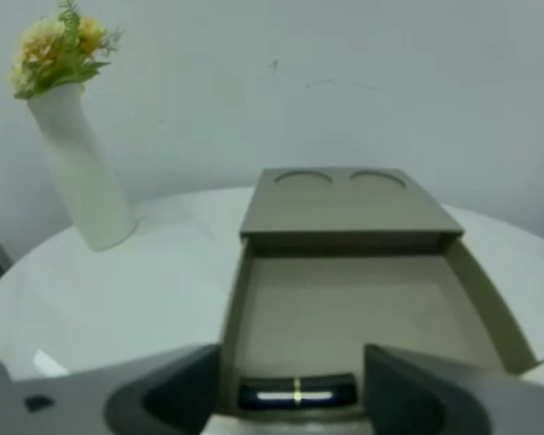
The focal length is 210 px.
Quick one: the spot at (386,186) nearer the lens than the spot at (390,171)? Yes.
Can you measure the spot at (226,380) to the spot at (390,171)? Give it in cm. 35.8
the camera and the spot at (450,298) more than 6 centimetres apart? Yes.
